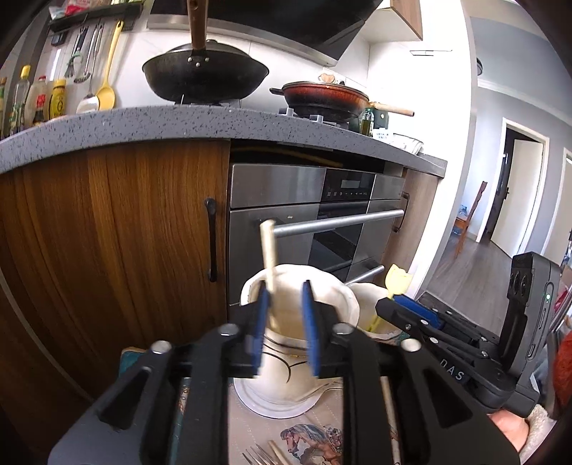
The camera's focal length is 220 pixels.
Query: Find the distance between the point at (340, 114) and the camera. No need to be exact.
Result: 65 centimeters.
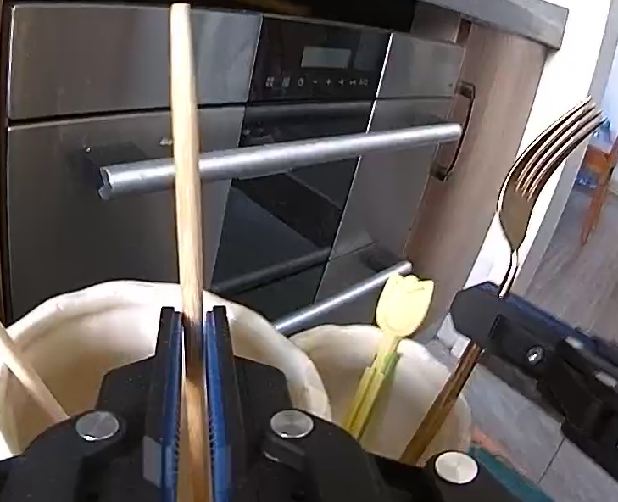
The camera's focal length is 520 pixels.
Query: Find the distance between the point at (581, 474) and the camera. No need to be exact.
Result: 102 centimeters.
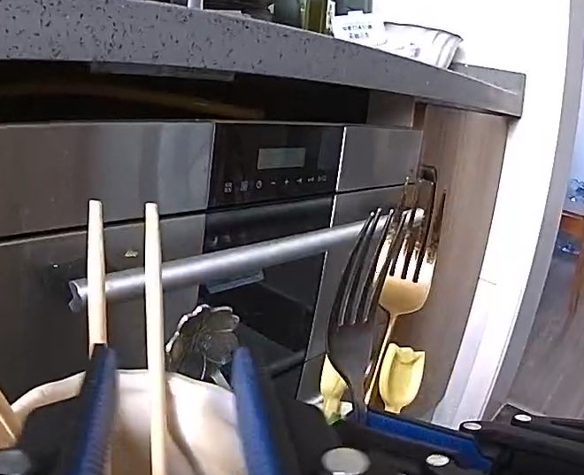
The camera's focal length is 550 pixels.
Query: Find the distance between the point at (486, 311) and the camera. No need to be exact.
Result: 116 centimeters.
